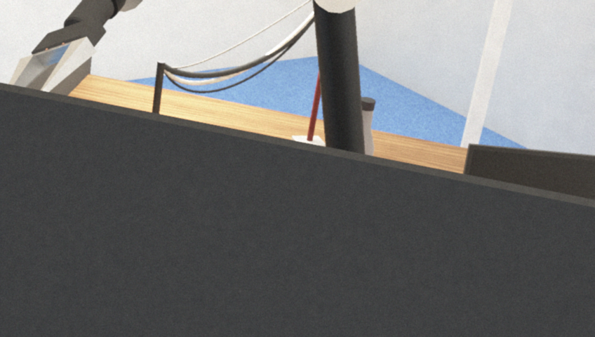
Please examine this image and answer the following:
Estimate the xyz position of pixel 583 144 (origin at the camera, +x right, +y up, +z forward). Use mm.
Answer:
(1089, 92, 4155)

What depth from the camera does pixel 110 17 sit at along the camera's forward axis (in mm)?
1725

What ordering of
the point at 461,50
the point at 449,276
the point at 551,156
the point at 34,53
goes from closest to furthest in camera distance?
1. the point at 449,276
2. the point at 34,53
3. the point at 551,156
4. the point at 461,50

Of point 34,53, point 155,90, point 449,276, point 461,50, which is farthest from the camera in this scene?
point 461,50

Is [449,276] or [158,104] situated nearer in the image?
[449,276]

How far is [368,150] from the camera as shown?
2043 mm

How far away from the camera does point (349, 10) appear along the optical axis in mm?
1560

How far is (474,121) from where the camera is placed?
3.412 m

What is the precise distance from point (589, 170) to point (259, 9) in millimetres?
2817

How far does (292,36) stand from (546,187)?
0.607 m

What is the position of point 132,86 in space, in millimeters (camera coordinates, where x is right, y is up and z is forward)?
(-383, 190, 2538)

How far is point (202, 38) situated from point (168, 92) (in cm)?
200.3

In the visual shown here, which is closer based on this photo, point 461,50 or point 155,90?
point 155,90

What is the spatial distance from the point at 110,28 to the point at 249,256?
3.131m

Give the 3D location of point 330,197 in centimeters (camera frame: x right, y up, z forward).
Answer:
(3.4, -3.1, 115.2)

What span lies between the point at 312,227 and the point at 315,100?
1178 millimetres

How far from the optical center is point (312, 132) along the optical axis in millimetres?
2358

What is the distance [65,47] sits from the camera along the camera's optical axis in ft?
5.240

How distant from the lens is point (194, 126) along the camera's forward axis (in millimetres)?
1146

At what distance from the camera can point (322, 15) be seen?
1558mm

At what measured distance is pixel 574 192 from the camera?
2.017 m

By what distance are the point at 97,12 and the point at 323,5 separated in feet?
1.213

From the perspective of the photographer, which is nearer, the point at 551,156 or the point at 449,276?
the point at 449,276
